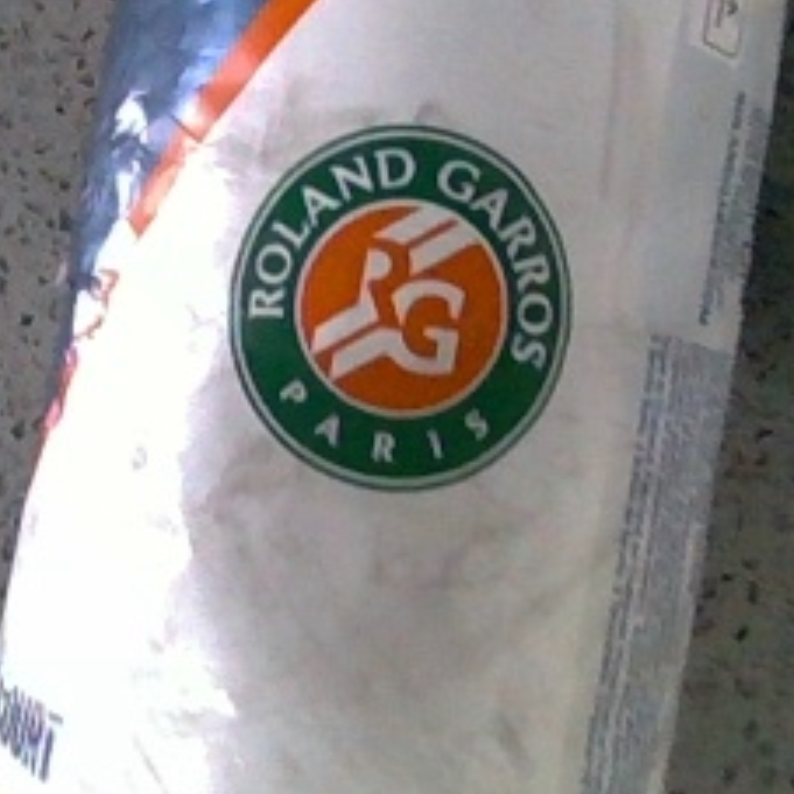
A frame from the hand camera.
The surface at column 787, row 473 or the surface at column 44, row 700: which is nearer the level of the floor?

The surface at column 787, row 473

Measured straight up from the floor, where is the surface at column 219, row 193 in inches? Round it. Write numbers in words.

Three inches

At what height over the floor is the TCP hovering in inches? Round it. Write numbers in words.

Three inches

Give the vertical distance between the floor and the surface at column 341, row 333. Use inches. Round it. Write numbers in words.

Three inches

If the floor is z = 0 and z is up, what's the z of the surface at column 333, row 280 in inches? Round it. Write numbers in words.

Three inches

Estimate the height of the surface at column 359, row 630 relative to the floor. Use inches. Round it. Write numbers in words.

Three inches

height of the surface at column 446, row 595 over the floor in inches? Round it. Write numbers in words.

Three inches

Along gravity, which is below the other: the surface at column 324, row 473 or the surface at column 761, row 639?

The surface at column 761, row 639

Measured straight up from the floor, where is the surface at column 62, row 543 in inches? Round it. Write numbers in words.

Three inches

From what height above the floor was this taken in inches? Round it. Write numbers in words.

Seven inches

